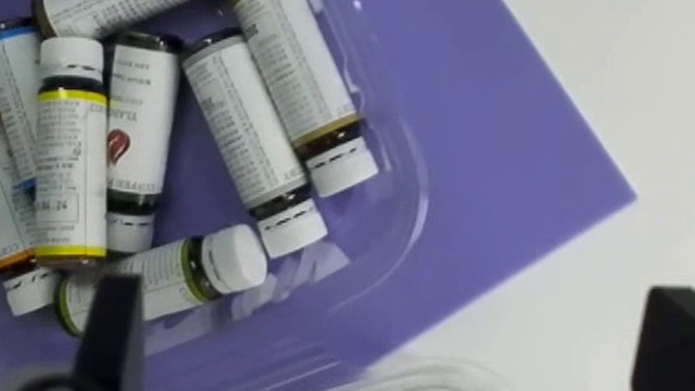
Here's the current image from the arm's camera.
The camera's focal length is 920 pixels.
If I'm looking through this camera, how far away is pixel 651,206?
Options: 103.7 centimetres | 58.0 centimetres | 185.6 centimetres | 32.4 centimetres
32.4 centimetres
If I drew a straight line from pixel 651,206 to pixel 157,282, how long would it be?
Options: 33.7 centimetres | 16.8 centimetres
16.8 centimetres
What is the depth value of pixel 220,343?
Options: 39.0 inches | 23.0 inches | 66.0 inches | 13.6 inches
13.6 inches
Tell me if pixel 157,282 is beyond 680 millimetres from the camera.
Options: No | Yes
No
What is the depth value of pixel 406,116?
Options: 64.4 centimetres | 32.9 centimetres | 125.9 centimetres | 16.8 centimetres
32.9 centimetres
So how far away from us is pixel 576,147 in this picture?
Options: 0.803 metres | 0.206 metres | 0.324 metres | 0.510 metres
0.324 metres
